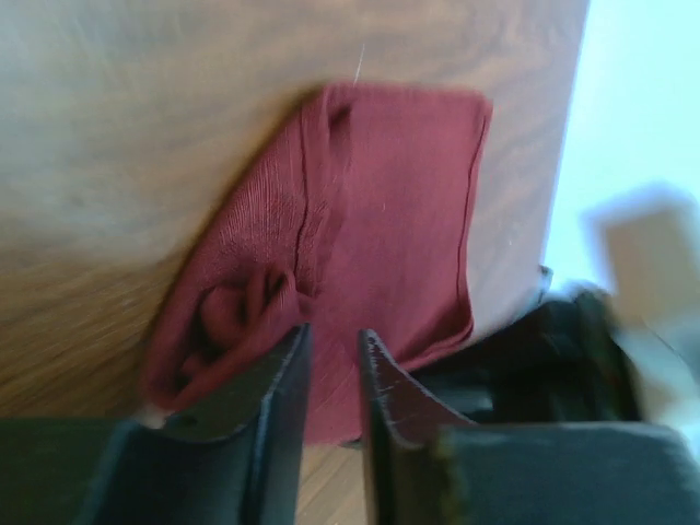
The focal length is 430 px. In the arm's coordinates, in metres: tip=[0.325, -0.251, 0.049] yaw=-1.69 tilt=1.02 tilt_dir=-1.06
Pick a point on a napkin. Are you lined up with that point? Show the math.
Napkin: at (404, 218)
Where the gripper would land if lowered vertically: (285, 318)
Offset right in the picture ≈ 0.115 m
Offset up in the picture ≈ 0.019 m
Picture right, in the arm's axes = (cos(yaw), sin(yaw)) = (cos(-1.69), sin(-1.69)) = (-0.119, -0.993)
Picture up, in the arm's axes = (-sin(yaw), cos(yaw)) = (0.993, -0.119)
Move = offset right × picture right + offset up × picture up = 0.115 × (-0.119, -0.993) + 0.019 × (0.993, -0.119) = (0.005, -0.116) m
New position = tip + move = (0.325, -0.251) + (0.005, -0.116) = (0.330, -0.367) m
Length of the move = √(0.005² + (-0.116)²) = 0.116 m
Lined up (within 0.02 m)? 0.116 ≥ 0.02, so no
